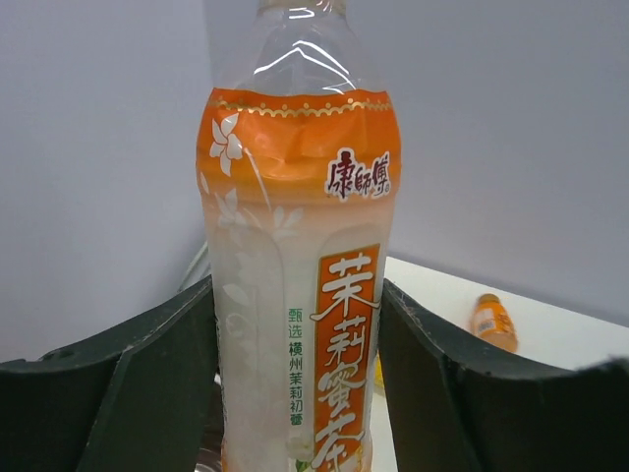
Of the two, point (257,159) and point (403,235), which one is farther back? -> point (403,235)
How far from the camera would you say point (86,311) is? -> 19.0 in
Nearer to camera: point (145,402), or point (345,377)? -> point (145,402)
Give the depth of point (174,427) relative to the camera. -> 3.8 in
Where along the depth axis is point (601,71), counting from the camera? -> 17.9 in
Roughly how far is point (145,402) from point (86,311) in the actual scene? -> 18.8 in
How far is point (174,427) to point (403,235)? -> 26.6 in
